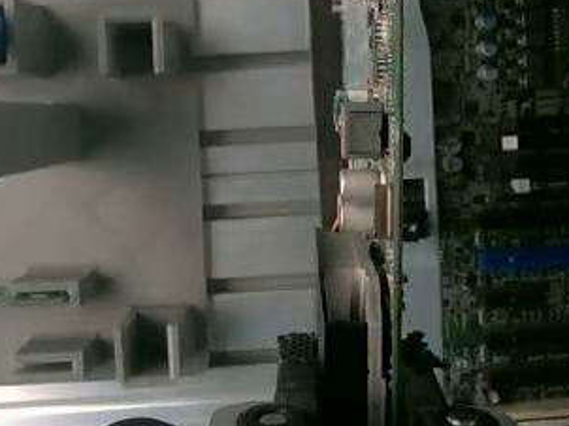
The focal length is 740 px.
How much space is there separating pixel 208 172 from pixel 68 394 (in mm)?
143

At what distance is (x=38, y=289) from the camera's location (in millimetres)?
383

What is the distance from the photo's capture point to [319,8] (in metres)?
0.371

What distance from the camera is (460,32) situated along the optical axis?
14.59 inches

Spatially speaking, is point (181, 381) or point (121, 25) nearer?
point (121, 25)

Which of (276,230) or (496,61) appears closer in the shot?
(496,61)

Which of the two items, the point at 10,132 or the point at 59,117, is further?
the point at 59,117

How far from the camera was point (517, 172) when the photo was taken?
37.7 centimetres

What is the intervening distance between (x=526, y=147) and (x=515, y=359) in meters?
0.111

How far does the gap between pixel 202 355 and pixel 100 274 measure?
7.0 centimetres

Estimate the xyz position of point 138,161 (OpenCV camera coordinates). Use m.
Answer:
(-0.078, -0.028, 0.399)

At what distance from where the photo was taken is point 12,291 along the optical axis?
0.383 m

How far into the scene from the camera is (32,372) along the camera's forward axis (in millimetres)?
392

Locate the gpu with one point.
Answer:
(358, 53)

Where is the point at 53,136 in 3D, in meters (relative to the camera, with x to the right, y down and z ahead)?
(-0.109, -0.036, 0.355)

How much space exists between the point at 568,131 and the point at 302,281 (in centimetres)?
16.1

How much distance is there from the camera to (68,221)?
0.403 m

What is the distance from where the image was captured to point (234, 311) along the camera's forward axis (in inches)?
16.23
